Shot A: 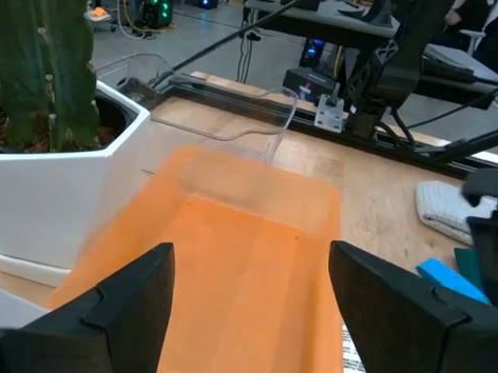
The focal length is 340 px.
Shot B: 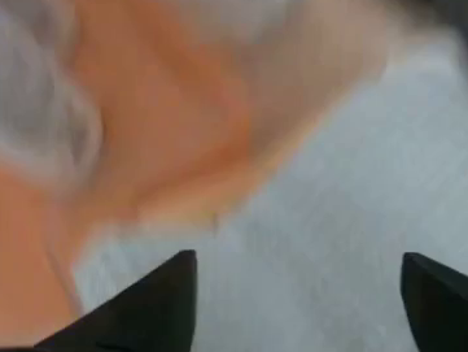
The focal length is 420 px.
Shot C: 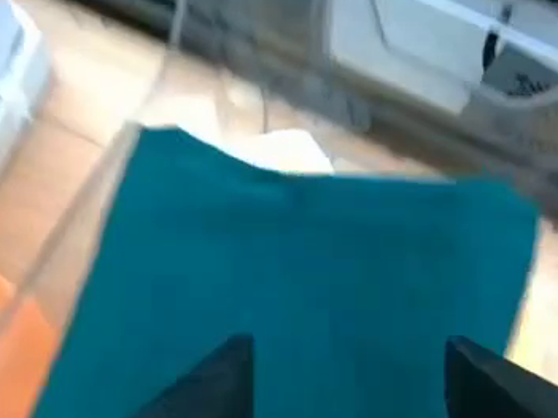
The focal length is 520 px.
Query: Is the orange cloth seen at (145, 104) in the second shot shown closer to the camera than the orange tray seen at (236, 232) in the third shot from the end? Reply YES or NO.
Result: YES.
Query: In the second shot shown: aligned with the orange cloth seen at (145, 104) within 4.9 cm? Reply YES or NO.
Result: NO.
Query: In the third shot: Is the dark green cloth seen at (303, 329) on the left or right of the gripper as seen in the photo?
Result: left
